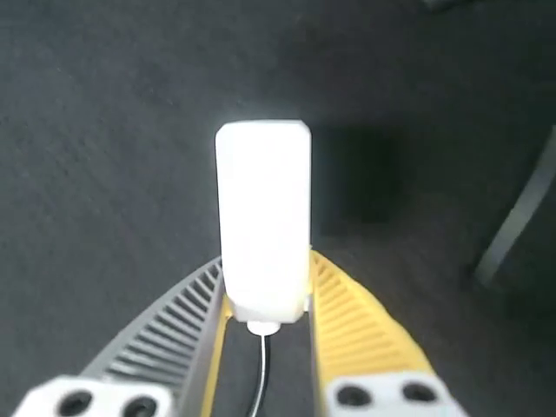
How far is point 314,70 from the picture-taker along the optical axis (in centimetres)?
12.2

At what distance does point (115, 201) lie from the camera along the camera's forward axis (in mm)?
145

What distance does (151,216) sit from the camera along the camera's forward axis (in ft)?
0.47

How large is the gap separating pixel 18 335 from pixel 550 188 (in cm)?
20.7

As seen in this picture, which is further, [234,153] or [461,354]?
[461,354]

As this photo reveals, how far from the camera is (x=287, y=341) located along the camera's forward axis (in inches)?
5.80

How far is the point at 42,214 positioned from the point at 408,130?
5.34 inches

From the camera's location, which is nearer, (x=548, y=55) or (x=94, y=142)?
(x=548, y=55)

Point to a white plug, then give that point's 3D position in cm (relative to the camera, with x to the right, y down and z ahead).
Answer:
[262, 209], at (-0.1, 0.1, 9.5)

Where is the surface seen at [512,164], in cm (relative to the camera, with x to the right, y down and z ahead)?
(7.3, -1.2, 11.9)

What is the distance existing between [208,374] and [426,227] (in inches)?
3.20

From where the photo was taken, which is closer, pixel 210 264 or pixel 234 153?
pixel 234 153

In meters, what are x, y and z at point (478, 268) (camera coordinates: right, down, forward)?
(0.068, 0.021, 0.129)

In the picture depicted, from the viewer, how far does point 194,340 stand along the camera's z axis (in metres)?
0.09

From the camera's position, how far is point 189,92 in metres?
0.13

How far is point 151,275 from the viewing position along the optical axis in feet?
0.49

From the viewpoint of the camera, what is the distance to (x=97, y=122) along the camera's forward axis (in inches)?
5.46

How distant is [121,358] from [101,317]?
0.09 m
